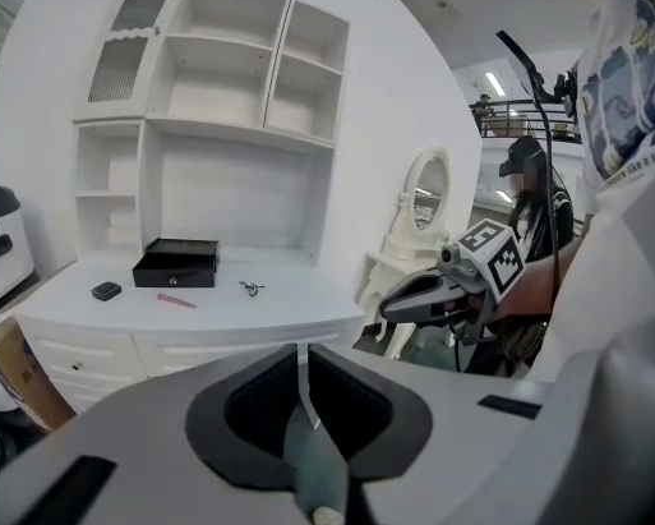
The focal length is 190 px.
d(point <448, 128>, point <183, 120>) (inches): 69.8
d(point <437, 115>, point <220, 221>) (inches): 65.0
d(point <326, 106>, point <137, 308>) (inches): 38.9
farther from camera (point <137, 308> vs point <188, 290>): point <188, 290>
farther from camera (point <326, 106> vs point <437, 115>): point <437, 115>
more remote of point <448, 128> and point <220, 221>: point <448, 128>
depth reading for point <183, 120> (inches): 16.5
